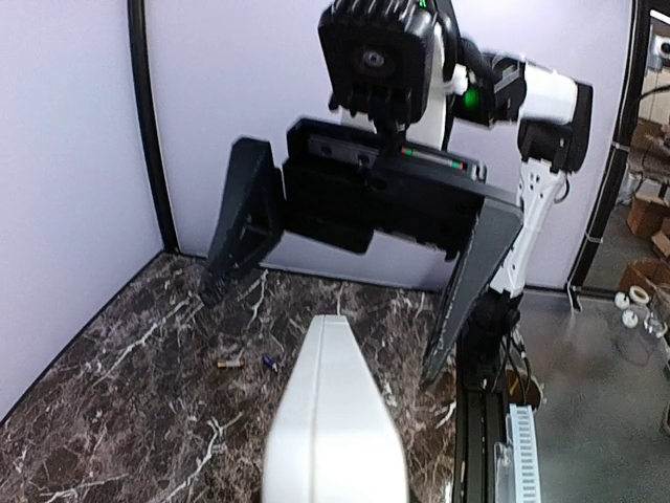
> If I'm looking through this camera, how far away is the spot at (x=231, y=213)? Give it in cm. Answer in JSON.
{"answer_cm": 15.5}
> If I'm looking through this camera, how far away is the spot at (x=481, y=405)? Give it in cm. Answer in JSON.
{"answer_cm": 48.6}
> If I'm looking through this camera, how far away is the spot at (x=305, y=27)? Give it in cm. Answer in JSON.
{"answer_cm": 57.8}
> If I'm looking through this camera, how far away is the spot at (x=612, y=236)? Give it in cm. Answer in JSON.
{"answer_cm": 243.1}
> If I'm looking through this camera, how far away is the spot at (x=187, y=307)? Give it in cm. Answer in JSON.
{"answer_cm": 68.5}
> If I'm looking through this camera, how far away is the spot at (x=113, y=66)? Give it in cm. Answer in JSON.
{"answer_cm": 61.1}
